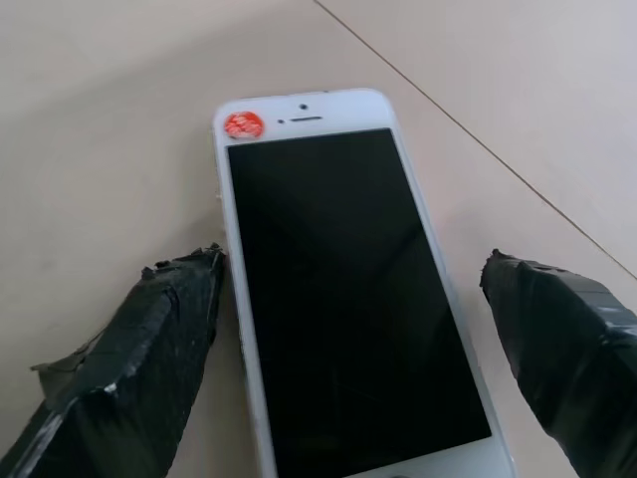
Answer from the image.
By my estimate, the spot at (x=330, y=39) is 15.2 cm from the camera.
In this image, the depth of the spot at (x=375, y=47) is roughly 15.4 cm.
The estimated depth of the spot at (x=168, y=368) from the camera is 6.5 cm.
Between the white smartphone @ (x=338, y=289) and the spot at (x=606, y=453), the one more in the foreground is the spot at (x=606, y=453).
Measured point to point, the spot at (x=330, y=39) and the white smartphone @ (x=338, y=289) are 10.7 cm apart.
